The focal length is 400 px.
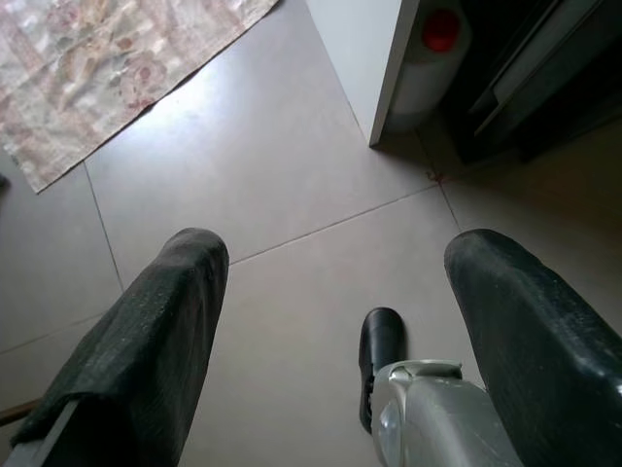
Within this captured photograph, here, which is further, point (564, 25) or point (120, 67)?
point (120, 67)

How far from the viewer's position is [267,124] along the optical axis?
0.699 metres

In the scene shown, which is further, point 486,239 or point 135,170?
point 135,170

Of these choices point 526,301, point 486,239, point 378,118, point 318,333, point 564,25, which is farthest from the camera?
point 318,333

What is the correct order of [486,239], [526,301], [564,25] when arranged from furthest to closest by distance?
[564,25]
[486,239]
[526,301]

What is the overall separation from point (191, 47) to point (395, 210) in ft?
1.565

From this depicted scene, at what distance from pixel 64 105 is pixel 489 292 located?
2.853 ft

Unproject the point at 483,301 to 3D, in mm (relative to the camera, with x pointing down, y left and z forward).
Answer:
(14, -36, 84)

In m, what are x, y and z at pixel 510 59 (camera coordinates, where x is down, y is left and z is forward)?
(-0.205, -0.232, 0.462)

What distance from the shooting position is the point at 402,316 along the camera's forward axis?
646mm

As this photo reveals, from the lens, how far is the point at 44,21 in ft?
2.495

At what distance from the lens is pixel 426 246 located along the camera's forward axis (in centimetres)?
65.3

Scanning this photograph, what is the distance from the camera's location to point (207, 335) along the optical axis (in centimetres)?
8.5

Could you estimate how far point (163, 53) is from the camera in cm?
72.9

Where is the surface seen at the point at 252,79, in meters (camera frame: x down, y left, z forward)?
(-0.279, 0.111, 0.710)

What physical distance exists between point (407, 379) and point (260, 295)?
382 millimetres

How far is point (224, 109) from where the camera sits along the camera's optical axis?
27.97 inches

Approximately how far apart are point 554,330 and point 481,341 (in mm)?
26

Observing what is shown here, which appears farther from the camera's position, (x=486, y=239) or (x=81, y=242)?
(x=81, y=242)

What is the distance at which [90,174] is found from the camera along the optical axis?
0.727 metres

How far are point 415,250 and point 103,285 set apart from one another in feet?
1.815

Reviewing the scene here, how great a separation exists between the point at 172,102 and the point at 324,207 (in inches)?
13.48

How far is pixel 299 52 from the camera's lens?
705 mm
